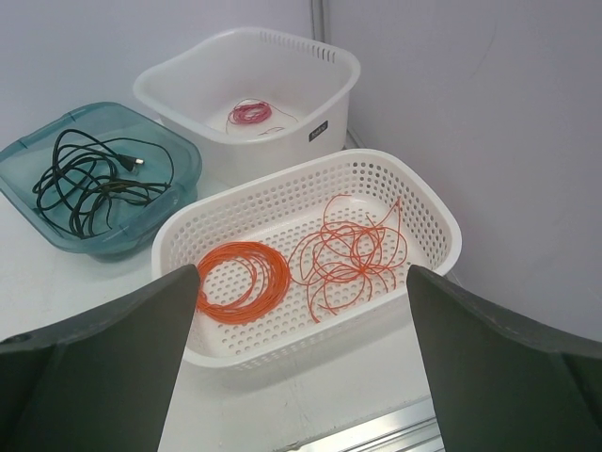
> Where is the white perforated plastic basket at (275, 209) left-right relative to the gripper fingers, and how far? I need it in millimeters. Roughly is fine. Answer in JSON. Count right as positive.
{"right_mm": -40}
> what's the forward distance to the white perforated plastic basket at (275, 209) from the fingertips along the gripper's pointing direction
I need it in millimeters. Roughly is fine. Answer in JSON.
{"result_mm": 295}
